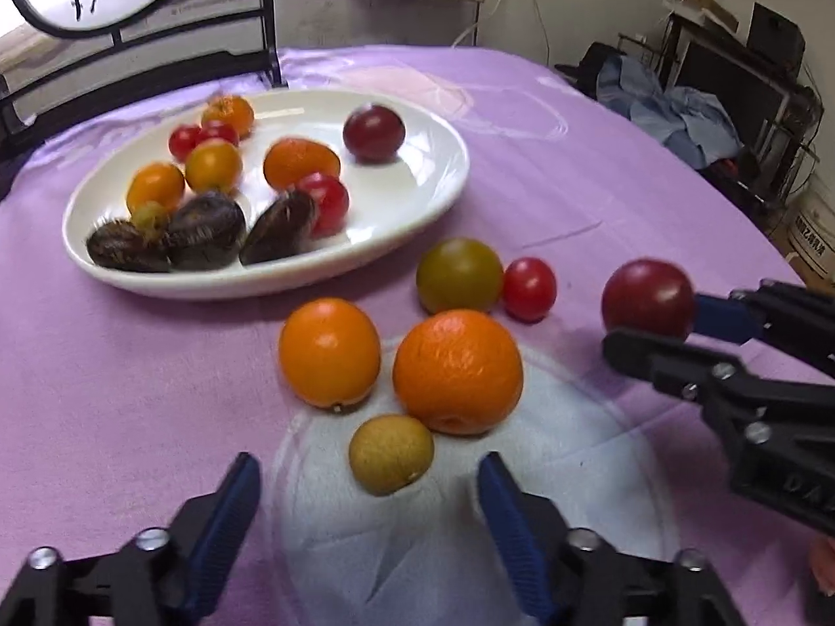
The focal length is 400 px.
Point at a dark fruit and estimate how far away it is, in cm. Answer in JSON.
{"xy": [281, 230], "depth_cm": 15.4}
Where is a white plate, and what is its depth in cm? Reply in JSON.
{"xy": [398, 198], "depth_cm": 22.7}
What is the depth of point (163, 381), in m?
0.155
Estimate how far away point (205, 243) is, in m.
0.171
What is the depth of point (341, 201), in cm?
19.1
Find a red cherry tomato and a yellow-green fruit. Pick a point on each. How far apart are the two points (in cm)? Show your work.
Red cherry tomato: pixel (649, 295), depth ≈ 11.4 cm
Yellow-green fruit: pixel (390, 449), depth ≈ 12.1 cm
Offset in the image plane ≈ 10.3 cm
Depth offset = 12.1 - 11.4 = 0.7 cm
Distance = √(offset in the image plane² + depth offset²) = √(10.3² + 0.7²) = 10.3 cm
